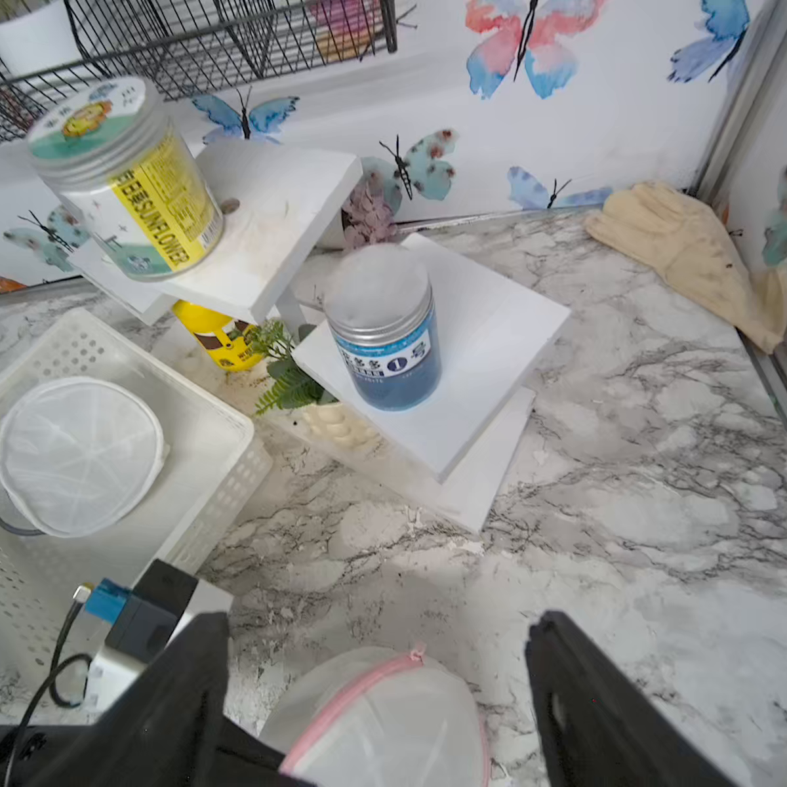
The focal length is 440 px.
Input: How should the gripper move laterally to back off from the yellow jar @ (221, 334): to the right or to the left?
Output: Right
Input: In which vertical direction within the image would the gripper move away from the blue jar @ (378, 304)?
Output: Down
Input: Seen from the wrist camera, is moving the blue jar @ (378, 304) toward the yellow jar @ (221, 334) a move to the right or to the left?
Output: Left
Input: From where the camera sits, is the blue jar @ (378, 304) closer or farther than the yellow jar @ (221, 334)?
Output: Closer
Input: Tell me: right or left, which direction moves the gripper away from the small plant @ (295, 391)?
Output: Right
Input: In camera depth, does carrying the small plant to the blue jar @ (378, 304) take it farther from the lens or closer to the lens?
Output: Closer
